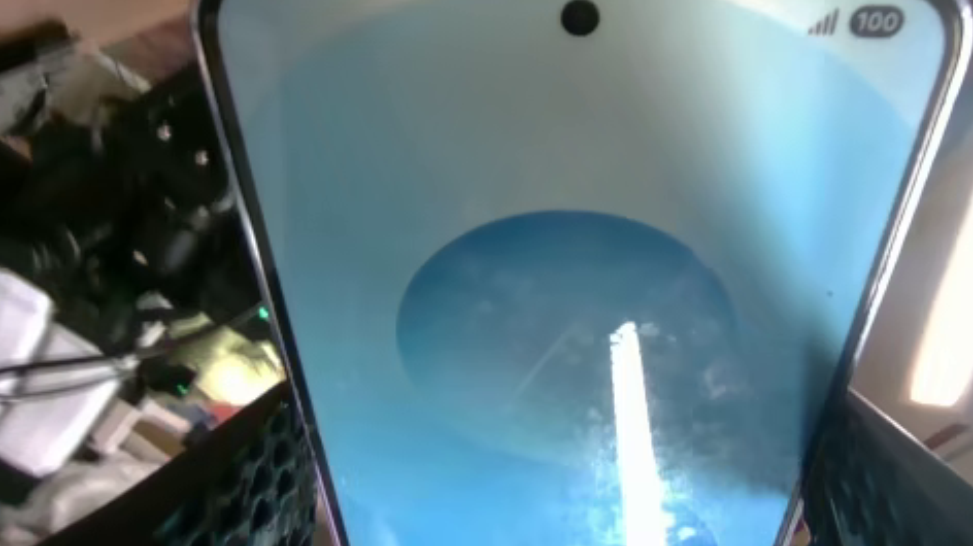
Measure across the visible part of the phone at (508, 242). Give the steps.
Real size ≈ 7.0 cm
Endpoints: (252, 242), (899, 242)
Apparent size = 899 − 252 = 647 px
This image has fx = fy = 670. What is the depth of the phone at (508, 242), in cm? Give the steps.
Distance from the camera = focal length × real size / apparent size = 670 × 7.0 / 647 = 7.2 cm
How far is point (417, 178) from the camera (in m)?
0.068
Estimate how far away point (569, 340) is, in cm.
7.8
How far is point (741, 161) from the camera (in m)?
0.067
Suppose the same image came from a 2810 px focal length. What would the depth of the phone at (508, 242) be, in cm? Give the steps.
Distance from the camera = focal length × real size / apparent size = 2810 × 7.0 / 647 = 30.4 cm
